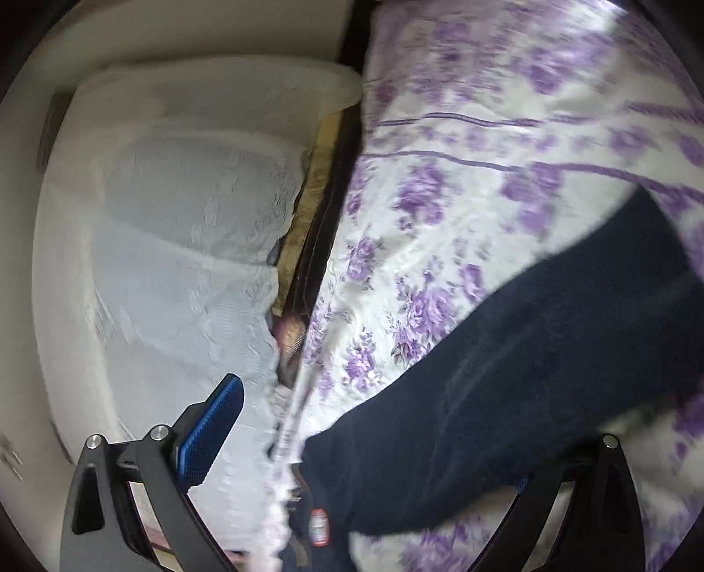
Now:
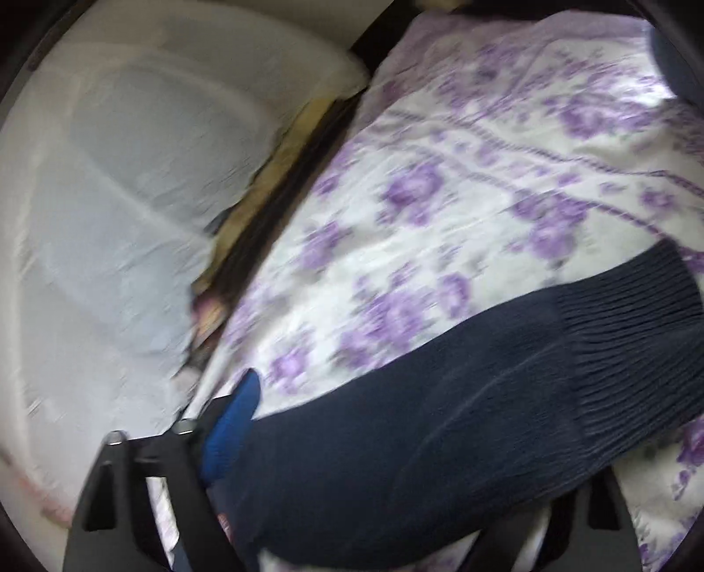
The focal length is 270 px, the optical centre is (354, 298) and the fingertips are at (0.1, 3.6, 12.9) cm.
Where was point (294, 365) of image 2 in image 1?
[364, 364]
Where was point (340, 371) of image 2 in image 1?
[399, 361]
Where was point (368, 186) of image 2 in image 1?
[385, 198]
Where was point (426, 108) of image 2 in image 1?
[411, 111]
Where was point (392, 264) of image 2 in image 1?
[421, 263]
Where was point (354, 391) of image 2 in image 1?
[405, 381]
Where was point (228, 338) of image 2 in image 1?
[306, 352]
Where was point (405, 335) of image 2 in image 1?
[441, 325]
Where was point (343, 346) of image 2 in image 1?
[400, 341]
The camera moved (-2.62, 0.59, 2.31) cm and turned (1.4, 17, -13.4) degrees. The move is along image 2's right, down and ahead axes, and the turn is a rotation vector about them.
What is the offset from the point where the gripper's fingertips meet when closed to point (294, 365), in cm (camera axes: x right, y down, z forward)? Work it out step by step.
Same point in image 1: (364, 364)
Lens distortion: too large to triangulate
Depth ≈ 18.9 cm
Right of the camera ≈ -4.4 cm
Down from the camera ≈ 4.9 cm
Offset = (right, down, depth) - fingertips = (-4.4, 4.9, 18.9) - (0.1, 3.6, 12.9) = (-4.5, 1.3, 6.0) cm
Between the fingers? no
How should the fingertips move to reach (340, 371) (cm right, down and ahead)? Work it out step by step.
Same point in image 1: (399, 361)
Lens distortion: small
Corrected for the turn = (399, 361) rotated by (-1.4, -17, 13.4) degrees = (302, 368)
Shift in x = 302 - 340 = -38 px
Pixels from centre = 302 - 354 = -52 px
Depth = (focal length × move right - pixels from centre × move ahead) / shift = (270 × (-2.62) - (-52) × 2.31) / (-38) = (-707.4 - (-120.12)) / (-38) = -587.28 / (-38) = 15.5 cm
Right of the camera = (x - centre x) × depth / focal length = (340 - 354) × 15.5 / 270 = -0.8 cm
Down from the camera = (y - centre y) × depth / focal length = (371 - 298) × 15.5 / 270 = 4.2 cm
Offset = (right, down, depth) - fingertips = (-0.8, 4.2, 15.5) - (0.1, 3.6, 12.9) = (-0.9, 0.6, 2.6) cm
Between the fingers? no
